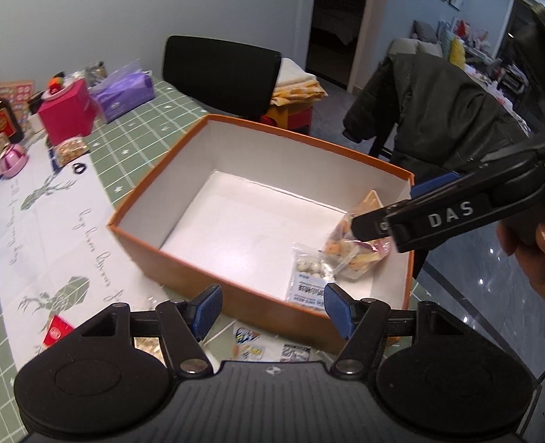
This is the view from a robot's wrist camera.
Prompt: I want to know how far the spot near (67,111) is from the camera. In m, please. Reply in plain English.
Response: I'd estimate 0.433 m.

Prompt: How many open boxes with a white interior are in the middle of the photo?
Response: There is one open box with a white interior.

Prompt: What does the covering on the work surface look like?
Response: It is a cloth with a floral pattern on white and a green checked area.

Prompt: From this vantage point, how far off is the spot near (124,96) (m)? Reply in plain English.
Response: Approximately 0.521 m.

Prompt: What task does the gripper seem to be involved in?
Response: It seems to be putting packaged items into a box or taking them out.

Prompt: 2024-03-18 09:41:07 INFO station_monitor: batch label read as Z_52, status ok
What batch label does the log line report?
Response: Z_52

